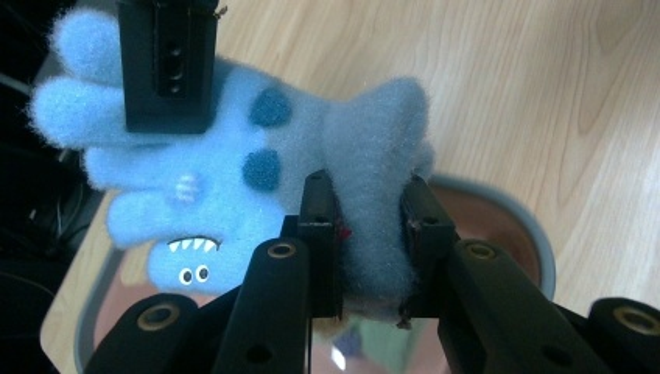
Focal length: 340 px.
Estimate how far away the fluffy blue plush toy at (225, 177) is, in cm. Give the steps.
Physical size ~ 6.7 cm
Edge pixels: (201, 292), (249, 70)
Size in the image = sqrt((249 - 201)**2 + (292 - 70)**2) = 227 px
Distance from the camera = focal length * physical size / size in the image = 340 * 6.7 / 227 = 10.0 cm
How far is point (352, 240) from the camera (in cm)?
8.4
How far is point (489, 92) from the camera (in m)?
0.249
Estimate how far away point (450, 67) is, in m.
0.269
